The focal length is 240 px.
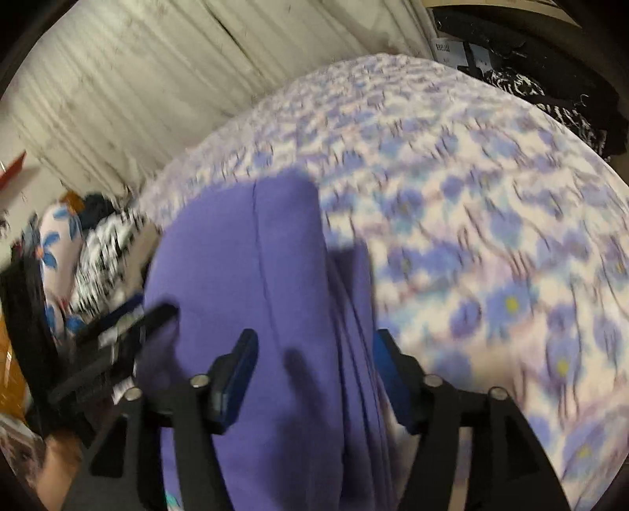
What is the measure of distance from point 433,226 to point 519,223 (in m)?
0.10

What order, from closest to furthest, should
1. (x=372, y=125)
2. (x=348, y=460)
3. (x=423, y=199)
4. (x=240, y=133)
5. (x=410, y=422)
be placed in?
(x=410, y=422) → (x=348, y=460) → (x=423, y=199) → (x=372, y=125) → (x=240, y=133)

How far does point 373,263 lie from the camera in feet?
0.79

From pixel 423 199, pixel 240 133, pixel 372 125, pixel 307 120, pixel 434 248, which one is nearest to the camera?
pixel 434 248

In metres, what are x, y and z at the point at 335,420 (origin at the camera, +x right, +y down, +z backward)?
(0.013, 0.097, -0.136)

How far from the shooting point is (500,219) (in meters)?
0.19

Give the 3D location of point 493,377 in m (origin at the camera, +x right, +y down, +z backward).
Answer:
(0.131, 0.078, -0.129)

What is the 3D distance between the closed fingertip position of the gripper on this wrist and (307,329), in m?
0.03

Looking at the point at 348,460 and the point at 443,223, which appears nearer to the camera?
the point at 348,460

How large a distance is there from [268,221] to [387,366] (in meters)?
0.13

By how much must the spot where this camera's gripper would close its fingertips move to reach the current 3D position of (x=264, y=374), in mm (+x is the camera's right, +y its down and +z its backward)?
(-34, 30, -13)

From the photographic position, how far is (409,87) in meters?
0.41

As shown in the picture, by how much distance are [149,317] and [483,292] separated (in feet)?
0.86

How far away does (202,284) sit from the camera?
6.88 inches

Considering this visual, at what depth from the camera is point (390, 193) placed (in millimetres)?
278

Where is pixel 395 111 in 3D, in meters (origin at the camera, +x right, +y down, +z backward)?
(0.155, -0.311, -0.375)

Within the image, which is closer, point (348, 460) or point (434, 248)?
point (348, 460)

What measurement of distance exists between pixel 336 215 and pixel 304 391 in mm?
221

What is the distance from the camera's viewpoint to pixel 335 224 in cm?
29.5

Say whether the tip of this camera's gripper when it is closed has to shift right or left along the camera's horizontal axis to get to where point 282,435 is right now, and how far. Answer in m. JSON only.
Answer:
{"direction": "left", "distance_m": 0.021}

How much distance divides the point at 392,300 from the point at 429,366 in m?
0.07

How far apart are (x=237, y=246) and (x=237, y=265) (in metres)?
0.01

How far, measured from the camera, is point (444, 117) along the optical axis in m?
0.30

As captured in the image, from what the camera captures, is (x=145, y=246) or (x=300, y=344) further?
(x=145, y=246)

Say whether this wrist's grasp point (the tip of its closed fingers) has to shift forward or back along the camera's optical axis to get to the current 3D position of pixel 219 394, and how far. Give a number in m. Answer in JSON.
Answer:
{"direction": "back", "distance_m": 0.062}

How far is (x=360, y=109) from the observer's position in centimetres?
42.9

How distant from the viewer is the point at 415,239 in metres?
0.23
